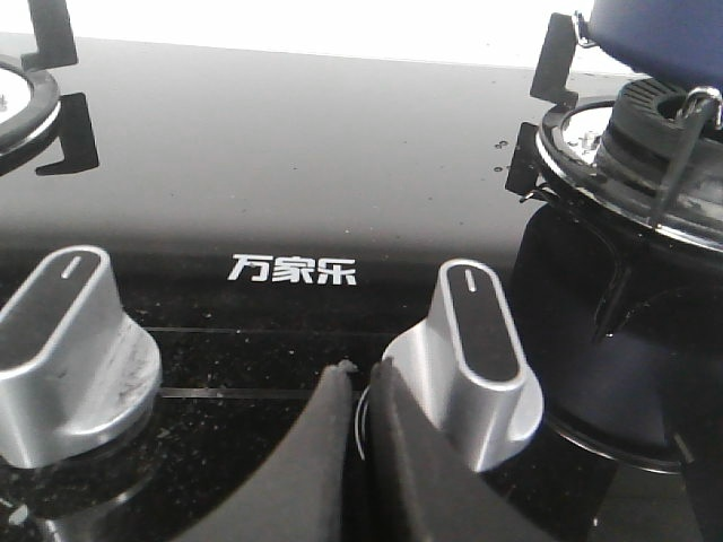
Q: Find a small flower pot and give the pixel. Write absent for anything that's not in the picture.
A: absent
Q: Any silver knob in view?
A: yes
